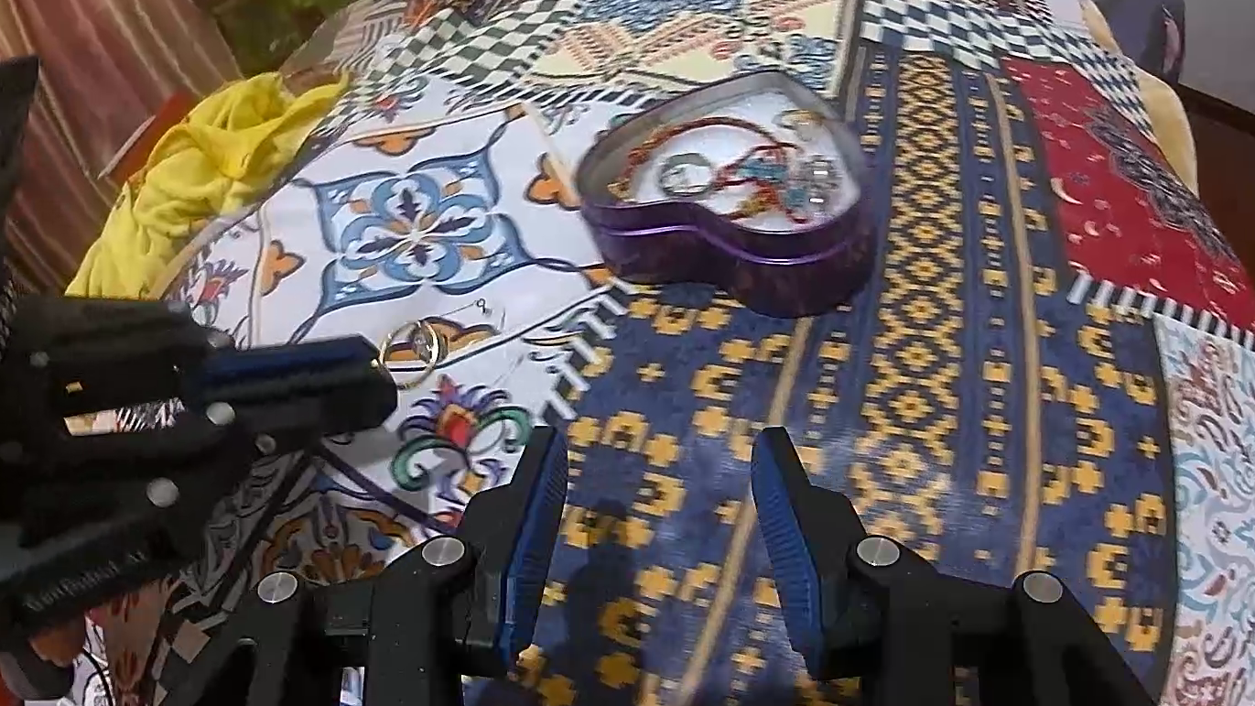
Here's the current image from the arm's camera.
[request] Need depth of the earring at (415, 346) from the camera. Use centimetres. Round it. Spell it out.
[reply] Nineteen centimetres.
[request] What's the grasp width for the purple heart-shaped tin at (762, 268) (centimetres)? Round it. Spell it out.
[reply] Nine centimetres.
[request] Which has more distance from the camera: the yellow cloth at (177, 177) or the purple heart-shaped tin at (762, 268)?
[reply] The yellow cloth.
